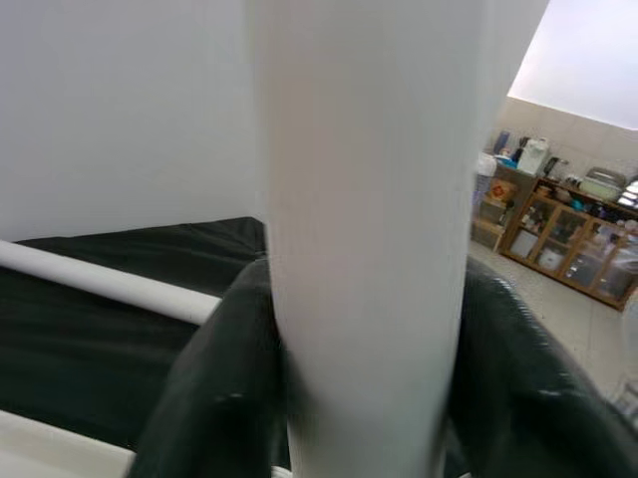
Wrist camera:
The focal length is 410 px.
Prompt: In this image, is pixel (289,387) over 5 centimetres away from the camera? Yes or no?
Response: Yes

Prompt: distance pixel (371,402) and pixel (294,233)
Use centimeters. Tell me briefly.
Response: Roughly 2.9 centimetres in a straight line.

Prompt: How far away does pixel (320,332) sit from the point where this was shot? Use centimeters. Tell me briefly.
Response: Estimated at 6.1 centimetres.

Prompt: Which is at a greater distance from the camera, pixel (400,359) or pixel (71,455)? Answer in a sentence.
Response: The farther one is pixel (71,455).

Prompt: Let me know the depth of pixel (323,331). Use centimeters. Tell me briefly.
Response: 6.0 centimetres.

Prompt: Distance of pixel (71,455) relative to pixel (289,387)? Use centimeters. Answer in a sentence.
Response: The distance is about 24.8 centimetres.

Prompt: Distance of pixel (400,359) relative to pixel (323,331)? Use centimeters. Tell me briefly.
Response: Best guess: 1.2 centimetres.

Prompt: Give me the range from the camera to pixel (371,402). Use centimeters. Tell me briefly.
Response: Close to 6.3 centimetres.

